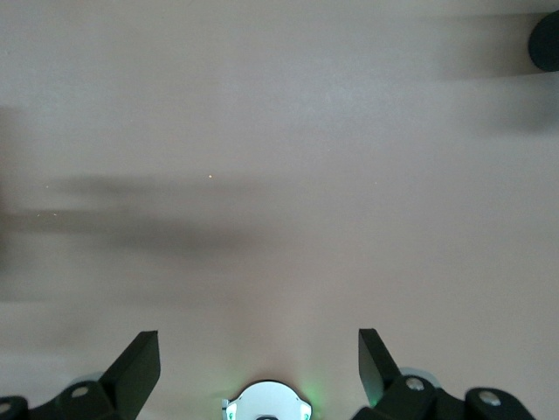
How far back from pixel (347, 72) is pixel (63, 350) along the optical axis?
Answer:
5.6 in
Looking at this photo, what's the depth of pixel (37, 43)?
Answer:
23.1 in
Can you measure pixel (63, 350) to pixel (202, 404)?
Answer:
12.9 in
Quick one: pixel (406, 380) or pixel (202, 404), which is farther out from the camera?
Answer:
pixel (202, 404)
